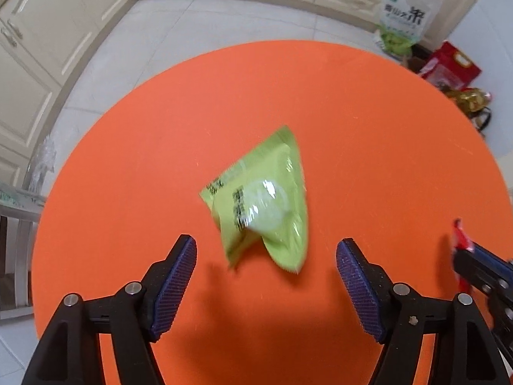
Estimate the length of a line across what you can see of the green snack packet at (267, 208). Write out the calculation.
Physical span ≈ 5.7 cm
Edge pixels: (219, 229), (305, 193)
Span in pixels = √((305 - 219)² + (229 - 193)²) = 93 px
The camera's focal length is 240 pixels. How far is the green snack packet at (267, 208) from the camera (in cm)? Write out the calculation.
Distance = focal length × physical span / span in pixels = 240 × 5.7 / 93 = 14.7 cm
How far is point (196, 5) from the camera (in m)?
1.15
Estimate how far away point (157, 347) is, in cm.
14.0
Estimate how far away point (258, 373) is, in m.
0.14
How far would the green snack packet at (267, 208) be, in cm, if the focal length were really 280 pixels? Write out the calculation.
Distance = focal length × physical span / span in pixels = 280 × 5.7 / 93 = 17.2 cm
